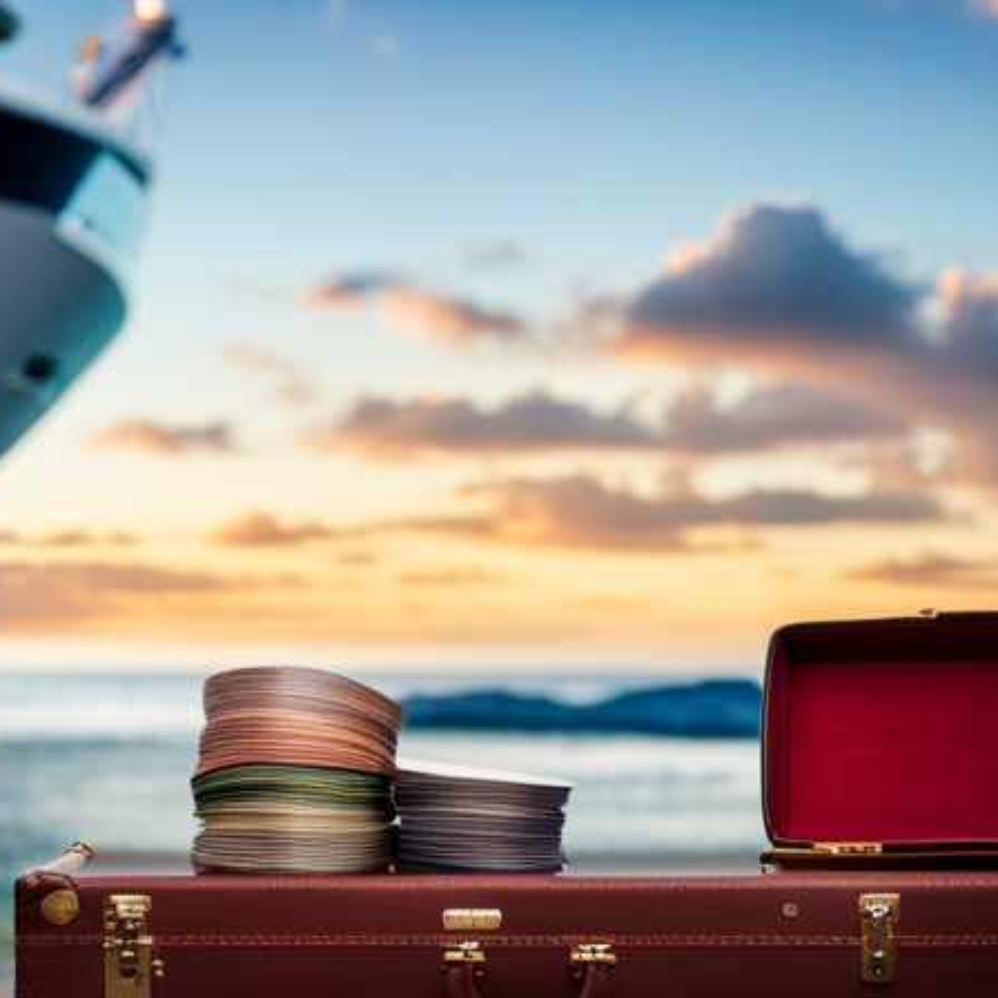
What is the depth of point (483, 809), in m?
2.289
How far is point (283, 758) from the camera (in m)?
2.273
